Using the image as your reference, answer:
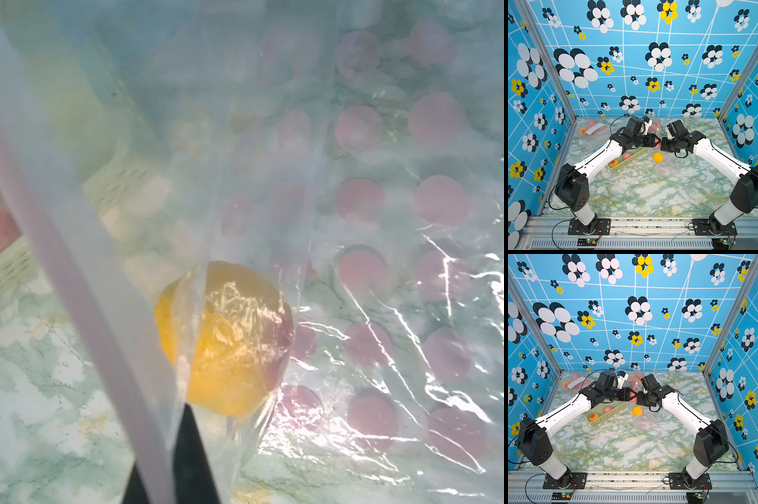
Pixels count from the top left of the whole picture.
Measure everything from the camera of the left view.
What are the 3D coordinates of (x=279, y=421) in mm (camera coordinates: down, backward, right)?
(100, -271, 13)

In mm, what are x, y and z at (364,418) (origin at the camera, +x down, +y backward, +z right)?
(91, -264, 61)

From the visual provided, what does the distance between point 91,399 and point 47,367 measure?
45 mm

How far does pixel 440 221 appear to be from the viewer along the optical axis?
0.816 feet

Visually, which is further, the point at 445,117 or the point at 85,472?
the point at 85,472

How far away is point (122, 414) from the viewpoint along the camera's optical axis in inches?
3.02

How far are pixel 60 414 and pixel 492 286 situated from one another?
0.986 ft

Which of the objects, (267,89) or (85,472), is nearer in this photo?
(267,89)

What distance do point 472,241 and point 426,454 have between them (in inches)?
4.54

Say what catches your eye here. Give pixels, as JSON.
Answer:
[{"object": "yellow-orange fruit", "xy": [227, 336]}, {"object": "clear pink-dotted zip-top bag", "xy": [418, 230]}]

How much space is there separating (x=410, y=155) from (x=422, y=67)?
0.154 ft

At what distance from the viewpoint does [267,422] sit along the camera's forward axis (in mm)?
271

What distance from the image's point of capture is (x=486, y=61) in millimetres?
238

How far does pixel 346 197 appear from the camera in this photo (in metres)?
0.25

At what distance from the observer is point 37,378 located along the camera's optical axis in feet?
0.97

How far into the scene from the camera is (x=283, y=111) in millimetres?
250

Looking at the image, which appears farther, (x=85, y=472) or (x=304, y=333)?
(x=85, y=472)

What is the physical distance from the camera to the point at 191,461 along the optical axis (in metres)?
0.08
